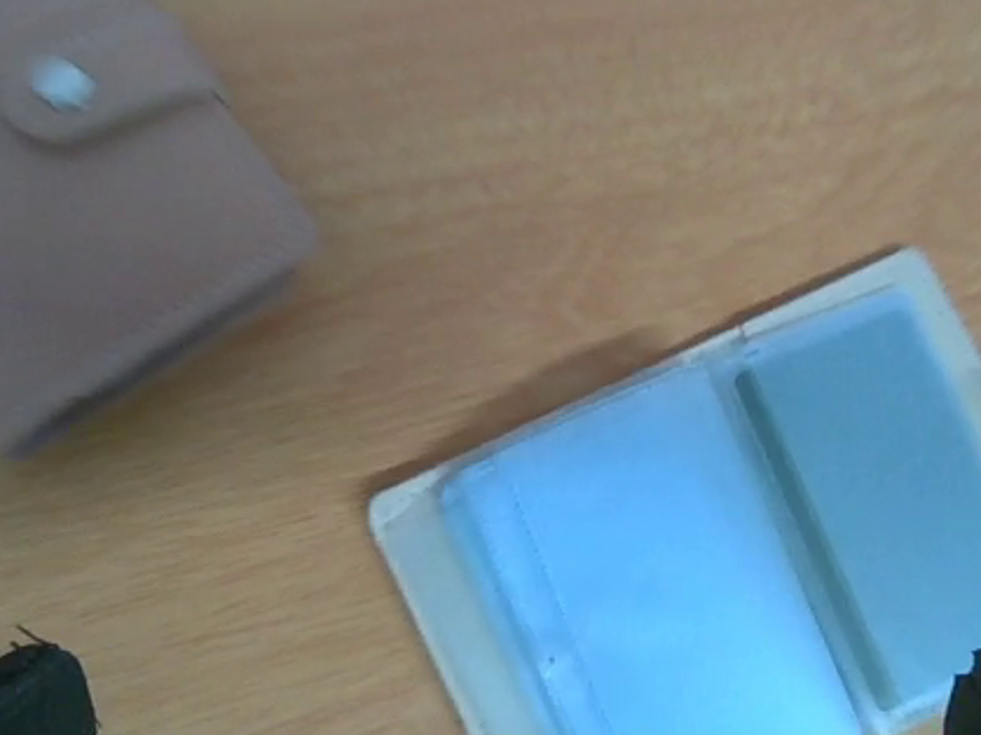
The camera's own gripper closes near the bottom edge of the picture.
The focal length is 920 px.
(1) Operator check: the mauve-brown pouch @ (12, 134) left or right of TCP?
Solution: left
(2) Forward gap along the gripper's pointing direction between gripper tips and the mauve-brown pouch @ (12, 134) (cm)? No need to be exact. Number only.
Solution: 11
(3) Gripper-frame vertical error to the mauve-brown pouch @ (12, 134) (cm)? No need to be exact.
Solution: 4 up
